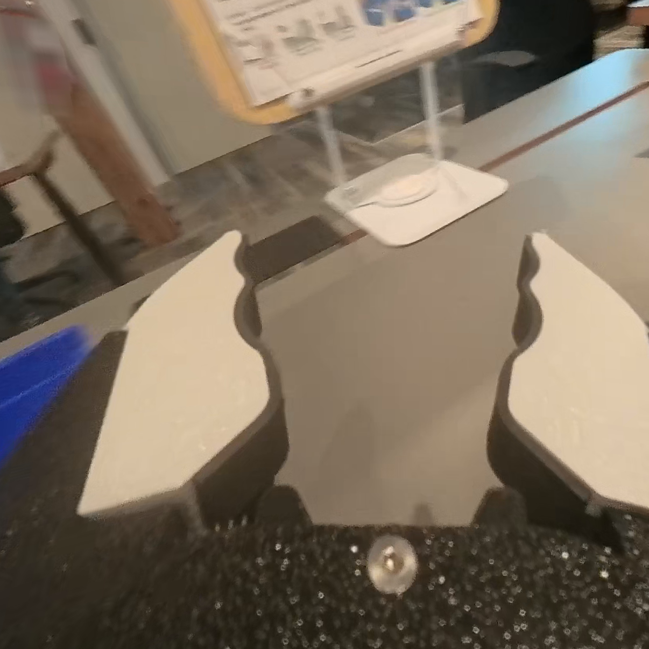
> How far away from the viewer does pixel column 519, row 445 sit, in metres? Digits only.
0.069
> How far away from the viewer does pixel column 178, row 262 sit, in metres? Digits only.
0.614
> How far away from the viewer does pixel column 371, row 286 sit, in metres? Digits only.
0.424
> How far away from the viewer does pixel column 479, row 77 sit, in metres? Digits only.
0.936
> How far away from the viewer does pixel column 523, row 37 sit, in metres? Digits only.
1.049
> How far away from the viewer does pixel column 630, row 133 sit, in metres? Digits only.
0.460
